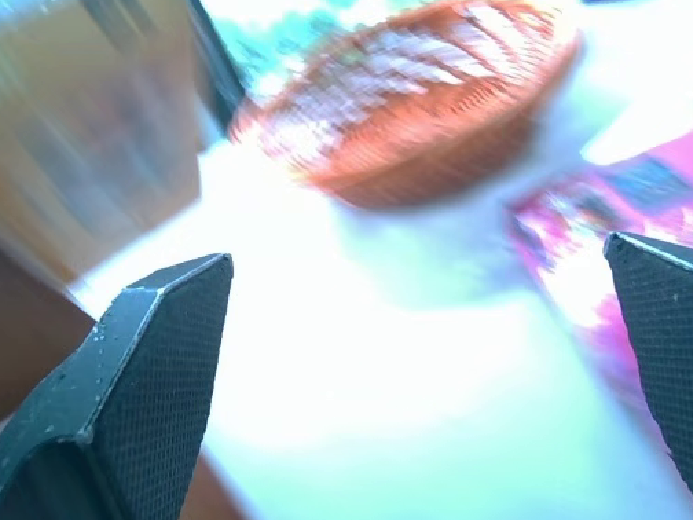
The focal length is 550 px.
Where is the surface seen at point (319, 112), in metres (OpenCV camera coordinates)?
(-0.020, -0.111, 0.405)

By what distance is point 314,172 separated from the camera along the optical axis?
31.6cm

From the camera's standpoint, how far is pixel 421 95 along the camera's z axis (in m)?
0.415

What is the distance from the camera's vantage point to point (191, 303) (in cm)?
8.3

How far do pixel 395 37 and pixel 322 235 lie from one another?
187 mm

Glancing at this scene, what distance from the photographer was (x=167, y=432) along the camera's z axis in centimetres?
7.4

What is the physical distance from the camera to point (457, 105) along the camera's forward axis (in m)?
0.393

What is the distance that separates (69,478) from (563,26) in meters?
0.355

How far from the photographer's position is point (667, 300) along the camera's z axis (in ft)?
0.265

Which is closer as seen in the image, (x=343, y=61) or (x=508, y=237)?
(x=508, y=237)

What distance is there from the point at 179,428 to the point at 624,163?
0.233 m

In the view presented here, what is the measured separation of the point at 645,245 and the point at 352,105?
357mm

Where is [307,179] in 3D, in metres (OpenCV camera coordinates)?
(-0.023, -0.047, 0.317)

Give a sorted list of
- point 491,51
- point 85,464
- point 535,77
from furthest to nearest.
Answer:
point 491,51 > point 535,77 > point 85,464

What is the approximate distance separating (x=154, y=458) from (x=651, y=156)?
242mm

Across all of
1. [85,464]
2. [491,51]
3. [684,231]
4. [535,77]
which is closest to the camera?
[85,464]

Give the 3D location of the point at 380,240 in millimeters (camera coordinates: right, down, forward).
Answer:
(21, -12, 330)

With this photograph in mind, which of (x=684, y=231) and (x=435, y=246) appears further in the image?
(x=435, y=246)

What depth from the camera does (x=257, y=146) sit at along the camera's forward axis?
1.151ft

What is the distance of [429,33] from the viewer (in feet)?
1.385

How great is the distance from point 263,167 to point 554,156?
176 millimetres

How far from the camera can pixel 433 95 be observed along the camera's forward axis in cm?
41.0

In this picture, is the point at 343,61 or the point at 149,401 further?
the point at 343,61
